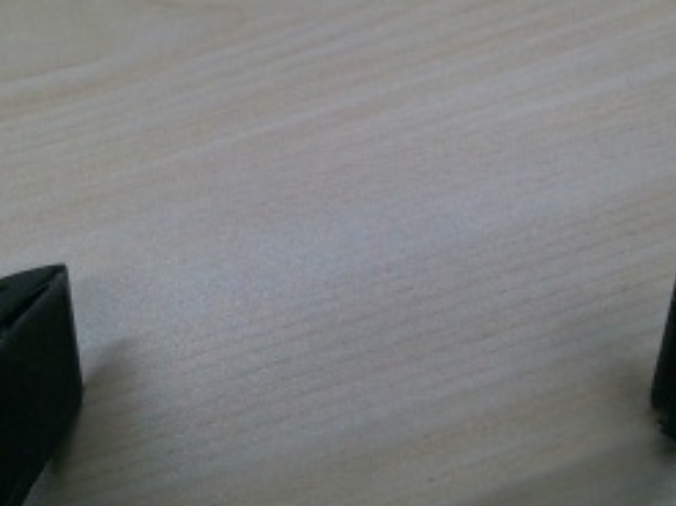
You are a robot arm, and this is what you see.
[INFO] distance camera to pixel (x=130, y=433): 0.096 metres
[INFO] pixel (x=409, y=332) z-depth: 0.104 metres
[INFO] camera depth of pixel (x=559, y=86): 0.130 metres
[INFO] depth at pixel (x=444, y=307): 0.107 metres
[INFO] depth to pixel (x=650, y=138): 0.124 metres
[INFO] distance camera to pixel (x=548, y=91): 0.129 metres
